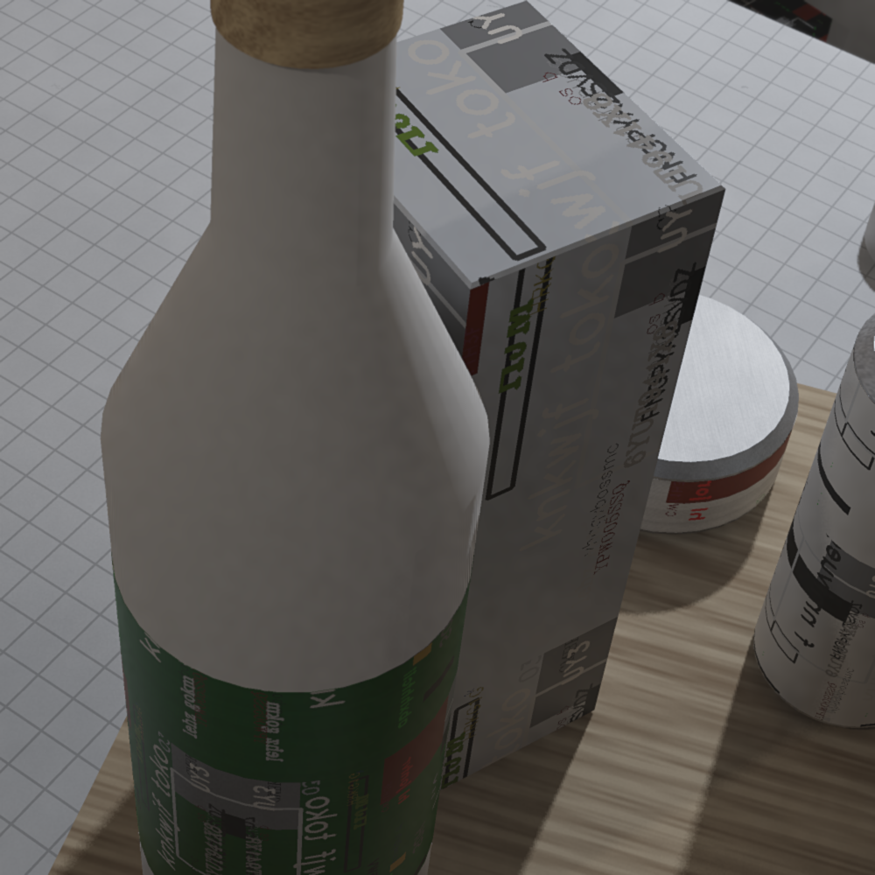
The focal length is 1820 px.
[request] Report the depth value at the point at (179, 438). Round it.
[reply] Around 33 cm.
[request] Report the depth value at the point at (131, 835). Round it.
[reply] Around 50 cm.
[request] Report the depth value at the point at (323, 648). Round it.
[reply] Around 35 cm.
[request] Report the depth value at the point at (198, 361). Round it.
[reply] Around 32 cm.
[request] Report the depth value at the point at (454, 426). Round it.
[reply] Around 34 cm.
[request] Report the depth value at the point at (245, 409). Round it.
[reply] Around 32 cm.
[request] The point at (752, 473) is how far from the camera? Round it.
[reply] Around 57 cm.
